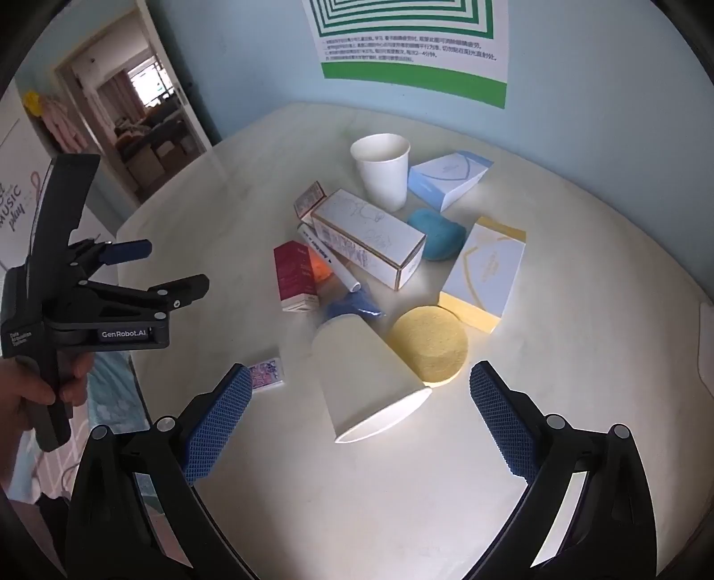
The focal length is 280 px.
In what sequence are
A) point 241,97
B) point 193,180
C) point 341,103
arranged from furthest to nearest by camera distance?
point 241,97, point 341,103, point 193,180

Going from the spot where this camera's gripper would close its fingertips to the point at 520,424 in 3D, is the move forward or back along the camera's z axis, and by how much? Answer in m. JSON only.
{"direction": "back", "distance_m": 0.064}

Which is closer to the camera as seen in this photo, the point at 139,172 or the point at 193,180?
the point at 193,180

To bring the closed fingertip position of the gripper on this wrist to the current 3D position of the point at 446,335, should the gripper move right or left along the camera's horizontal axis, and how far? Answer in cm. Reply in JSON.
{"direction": "right", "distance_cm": 7.5}

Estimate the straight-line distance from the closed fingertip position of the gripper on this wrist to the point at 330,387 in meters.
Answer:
0.072

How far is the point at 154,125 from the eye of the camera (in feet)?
7.517

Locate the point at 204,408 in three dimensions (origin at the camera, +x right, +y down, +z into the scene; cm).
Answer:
(-5.1, 3.8, 7.2)

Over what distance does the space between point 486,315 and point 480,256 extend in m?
0.058

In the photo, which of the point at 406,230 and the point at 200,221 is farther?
the point at 200,221

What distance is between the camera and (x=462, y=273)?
234mm

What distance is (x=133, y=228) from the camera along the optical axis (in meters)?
0.490

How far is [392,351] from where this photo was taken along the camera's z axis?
0.670 ft

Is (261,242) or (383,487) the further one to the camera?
(261,242)

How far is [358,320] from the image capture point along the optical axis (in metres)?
0.227

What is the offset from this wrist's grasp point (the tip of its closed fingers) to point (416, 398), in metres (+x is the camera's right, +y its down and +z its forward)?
(0.037, 0.038, 0.050)

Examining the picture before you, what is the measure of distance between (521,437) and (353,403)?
0.123m

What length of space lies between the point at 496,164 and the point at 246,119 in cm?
114.7

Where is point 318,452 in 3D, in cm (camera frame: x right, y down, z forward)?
(-3.7, 14.0, 20.7)

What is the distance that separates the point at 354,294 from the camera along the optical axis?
26.6 centimetres

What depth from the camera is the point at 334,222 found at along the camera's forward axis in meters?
0.258

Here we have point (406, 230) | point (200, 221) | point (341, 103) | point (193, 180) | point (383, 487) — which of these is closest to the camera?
point (383, 487)

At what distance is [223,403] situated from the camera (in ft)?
0.264

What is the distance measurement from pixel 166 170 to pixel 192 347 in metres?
3.565

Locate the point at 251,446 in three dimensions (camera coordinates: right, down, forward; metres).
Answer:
(-0.105, 0.148, 0.216)

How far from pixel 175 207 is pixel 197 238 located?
181mm

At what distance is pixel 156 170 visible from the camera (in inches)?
95.95

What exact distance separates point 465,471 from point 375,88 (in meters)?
0.676
